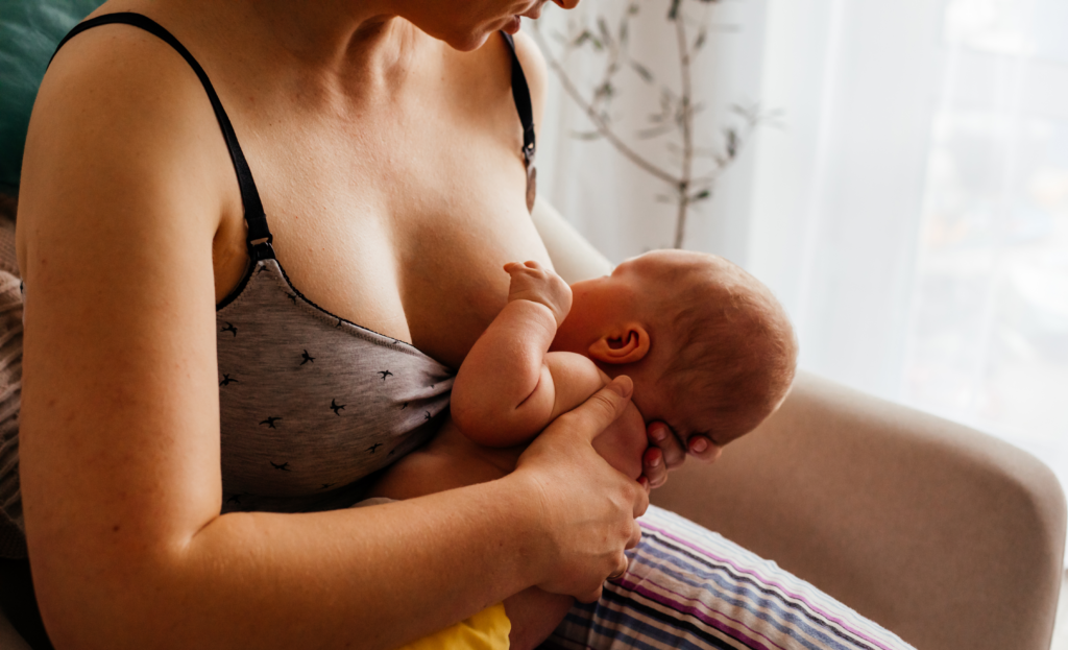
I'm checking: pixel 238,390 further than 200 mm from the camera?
Yep.

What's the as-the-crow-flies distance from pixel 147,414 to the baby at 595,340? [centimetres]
29.8 cm.

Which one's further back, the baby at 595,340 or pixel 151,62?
The baby at 595,340.

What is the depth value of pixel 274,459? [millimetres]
508 mm.

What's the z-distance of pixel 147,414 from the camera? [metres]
0.398 m.

